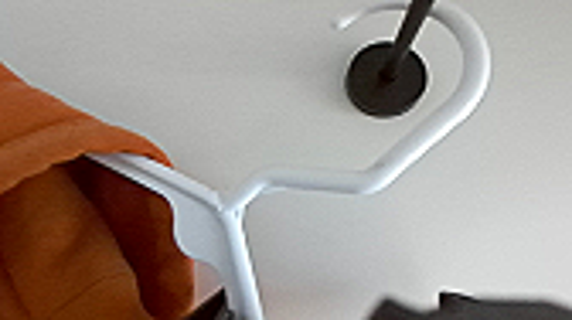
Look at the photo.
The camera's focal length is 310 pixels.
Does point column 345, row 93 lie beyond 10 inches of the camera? no
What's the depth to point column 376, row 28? 7.2 inches
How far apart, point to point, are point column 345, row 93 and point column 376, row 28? 1.8 inches
